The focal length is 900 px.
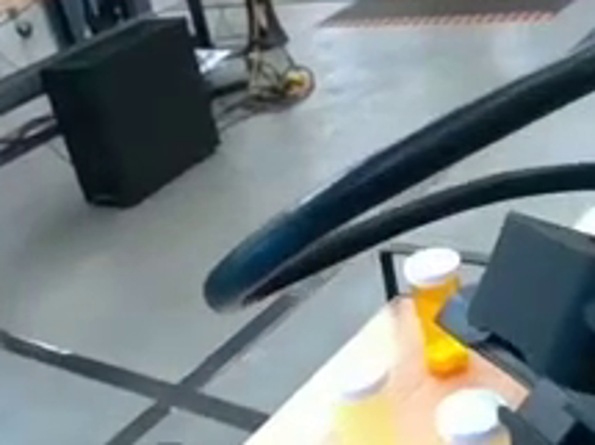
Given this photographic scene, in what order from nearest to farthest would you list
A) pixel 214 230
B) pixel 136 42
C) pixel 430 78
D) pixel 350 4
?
pixel 214 230, pixel 136 42, pixel 430 78, pixel 350 4

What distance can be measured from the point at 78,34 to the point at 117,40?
54.1 cm

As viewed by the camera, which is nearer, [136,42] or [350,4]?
[136,42]

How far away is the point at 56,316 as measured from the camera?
2811mm

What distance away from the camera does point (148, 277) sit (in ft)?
9.569

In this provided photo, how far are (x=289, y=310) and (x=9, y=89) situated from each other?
1.730 meters

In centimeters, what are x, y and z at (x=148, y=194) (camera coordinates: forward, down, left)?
(353.9, -10.1, 58.3)

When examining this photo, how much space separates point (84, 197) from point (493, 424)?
3455 millimetres

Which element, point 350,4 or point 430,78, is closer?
point 430,78

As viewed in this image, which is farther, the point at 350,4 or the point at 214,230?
the point at 350,4

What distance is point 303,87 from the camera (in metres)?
4.225

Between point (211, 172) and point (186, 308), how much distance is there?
1.048 metres

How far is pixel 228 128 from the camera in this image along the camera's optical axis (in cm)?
403.8

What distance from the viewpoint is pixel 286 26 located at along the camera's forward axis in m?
5.247

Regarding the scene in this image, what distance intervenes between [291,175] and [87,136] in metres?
0.779

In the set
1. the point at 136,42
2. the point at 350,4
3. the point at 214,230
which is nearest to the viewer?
the point at 214,230

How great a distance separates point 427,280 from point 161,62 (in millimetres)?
3202

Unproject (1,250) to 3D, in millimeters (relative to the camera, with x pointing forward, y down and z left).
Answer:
(3374, 108, 1112)

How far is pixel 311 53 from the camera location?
473.2 centimetres

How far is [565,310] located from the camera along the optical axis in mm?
226

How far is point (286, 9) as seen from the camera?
5415 mm

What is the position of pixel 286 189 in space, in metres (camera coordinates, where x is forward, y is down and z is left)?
(3.306, -0.114, 0.041)

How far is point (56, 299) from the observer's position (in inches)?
114.72
